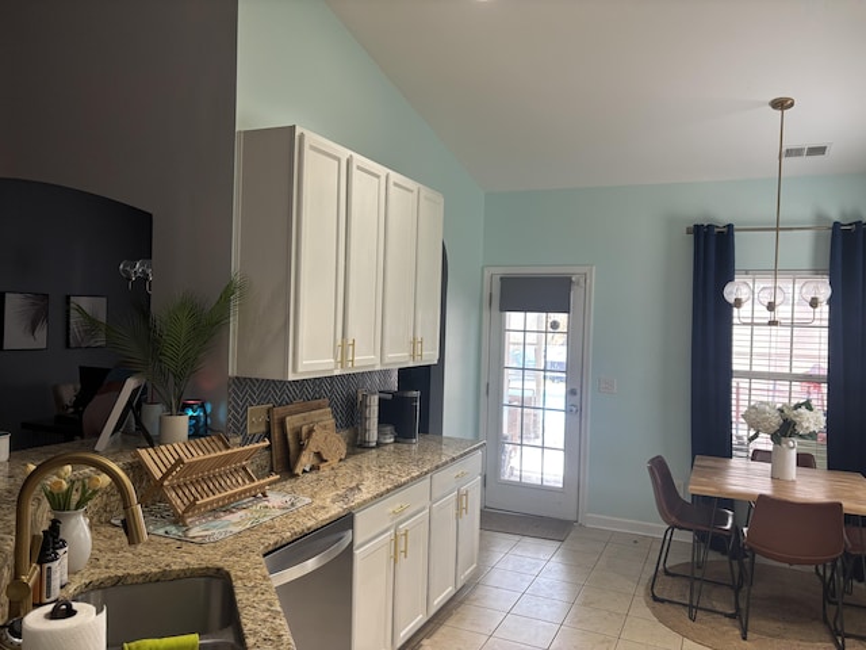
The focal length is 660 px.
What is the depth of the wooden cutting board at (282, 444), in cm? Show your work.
Opposite edges: (322, 398), (276, 473)
True size ≈ 40.3 cm
Size in pixels = √((322 − 276)² + (473 − 398)²) = 88 px
Depth = focal length × true size ÷ size in pixels = 660 × 40.3 ÷ 88 = 302.2 cm
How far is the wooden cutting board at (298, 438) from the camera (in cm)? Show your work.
Opposite edges: (292, 414), (292, 471)
True size ≈ 26.4 cm
Size in pixels = 471 − 414 = 57 px
Depth = focal length × true size ÷ size in pixels = 660 × 26.4 ÷ 57 = 305.7 cm
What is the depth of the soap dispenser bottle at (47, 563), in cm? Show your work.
Opposite edges: (47, 530), (43, 605)
True size ≈ 17.6 cm
Size in pixels = √((47 − 43)² + (605 − 530)²) = 75 px
Depth = focal length × true size ÷ size in pixels = 660 × 17.6 ÷ 75 = 154.9 cm
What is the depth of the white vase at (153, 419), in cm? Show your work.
Opposite edges: (161, 403), (153, 440)
True size ≈ 16.0 cm
Size in pixels = √((161 − 153)² + (440 − 403)²) = 38 px
Depth = focal length × true size ÷ size in pixels = 660 × 16.0 ÷ 38 = 277.9 cm
